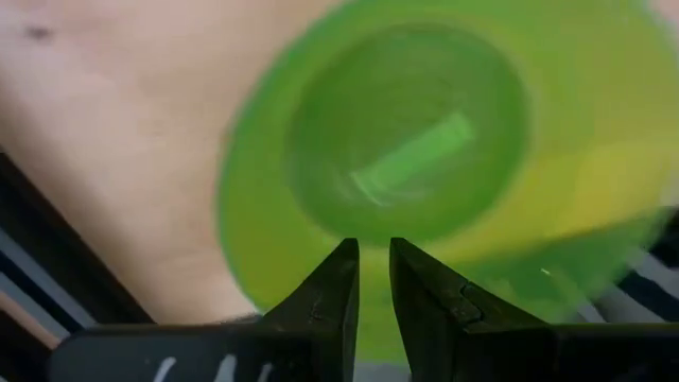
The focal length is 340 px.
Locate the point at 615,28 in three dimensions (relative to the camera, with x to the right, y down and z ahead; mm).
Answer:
(91, -56, 113)

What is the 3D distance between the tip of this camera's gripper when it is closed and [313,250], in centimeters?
3.9

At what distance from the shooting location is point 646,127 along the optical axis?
5.34 inches

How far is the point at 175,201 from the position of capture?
0.125m

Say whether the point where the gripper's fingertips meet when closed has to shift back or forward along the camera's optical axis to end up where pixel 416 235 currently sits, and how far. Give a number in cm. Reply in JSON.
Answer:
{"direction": "forward", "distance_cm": 3.9}

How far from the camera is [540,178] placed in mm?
146

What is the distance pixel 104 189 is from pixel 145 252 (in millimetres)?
30

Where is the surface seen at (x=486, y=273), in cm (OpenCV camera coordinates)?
(6.9, 3.7, 16.4)

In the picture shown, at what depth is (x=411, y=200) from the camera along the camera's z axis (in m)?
0.141

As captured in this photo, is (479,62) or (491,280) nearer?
(479,62)

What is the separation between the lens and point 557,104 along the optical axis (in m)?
0.129

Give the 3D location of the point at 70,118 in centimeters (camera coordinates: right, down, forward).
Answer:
(-8.4, -2.4, 10.5)

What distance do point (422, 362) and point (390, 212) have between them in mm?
74

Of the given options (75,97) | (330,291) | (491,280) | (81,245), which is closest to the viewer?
(330,291)

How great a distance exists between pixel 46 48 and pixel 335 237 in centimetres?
10.9

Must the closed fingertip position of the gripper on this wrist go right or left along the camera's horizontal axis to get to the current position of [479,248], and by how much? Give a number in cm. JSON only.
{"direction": "right", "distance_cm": 5.3}

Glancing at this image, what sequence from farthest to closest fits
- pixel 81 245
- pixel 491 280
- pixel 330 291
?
pixel 491 280
pixel 81 245
pixel 330 291

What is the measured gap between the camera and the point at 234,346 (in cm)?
3.5

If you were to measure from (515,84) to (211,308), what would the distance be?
0.510ft

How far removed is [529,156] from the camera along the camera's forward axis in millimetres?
140

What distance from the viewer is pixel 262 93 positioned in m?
0.110

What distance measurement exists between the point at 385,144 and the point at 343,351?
0.266 feet

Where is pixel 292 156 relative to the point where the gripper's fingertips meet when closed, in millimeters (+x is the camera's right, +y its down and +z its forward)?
(-28, -33, 13)

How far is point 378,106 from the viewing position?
4.68 inches

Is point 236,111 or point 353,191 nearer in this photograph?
point 236,111

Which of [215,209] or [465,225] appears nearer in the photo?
[215,209]
